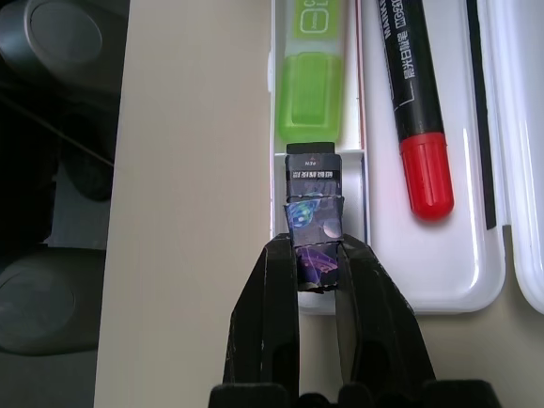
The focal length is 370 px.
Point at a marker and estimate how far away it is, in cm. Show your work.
Pixel: (423, 143)
Endpoints: (395, 112), (439, 105)
Span in pixels = √((439 - 395)² + (112 - 105)²) = 45 px
Physical span ≈ 1.7 cm
Depth = focal length · physical span / span in pixels = 370 · 1.7 / 45 = 14.0 cm
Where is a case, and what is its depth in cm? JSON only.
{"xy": [445, 265], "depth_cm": 14.3}
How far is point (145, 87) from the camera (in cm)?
17.3
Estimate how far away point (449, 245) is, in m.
0.14
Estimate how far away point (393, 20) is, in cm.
15.0
